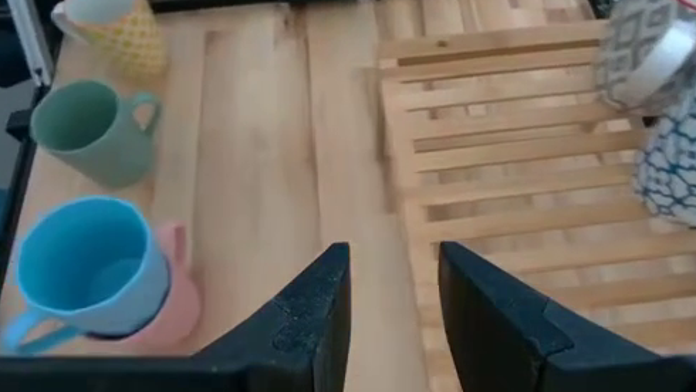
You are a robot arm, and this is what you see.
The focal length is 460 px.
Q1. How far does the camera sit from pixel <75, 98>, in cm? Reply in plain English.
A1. Relative to the camera, pixel <75, 98> sits at a depth of 47.0 cm.

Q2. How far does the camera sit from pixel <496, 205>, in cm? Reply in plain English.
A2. Relative to the camera, pixel <496, 205> sits at a depth of 31.6 cm.

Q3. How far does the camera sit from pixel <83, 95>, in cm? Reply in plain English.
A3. Relative to the camera, pixel <83, 95> sits at a depth of 47.0 cm.

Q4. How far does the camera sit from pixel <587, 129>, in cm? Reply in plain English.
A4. Relative to the camera, pixel <587, 129> sits at a depth of 34.1 cm.

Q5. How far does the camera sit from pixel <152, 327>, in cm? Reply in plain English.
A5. Relative to the camera, pixel <152, 327> sits at a depth of 37.1 cm.

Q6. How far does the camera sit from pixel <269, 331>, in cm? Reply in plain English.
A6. Relative to the camera, pixel <269, 331> sits at a depth of 6.5 cm.

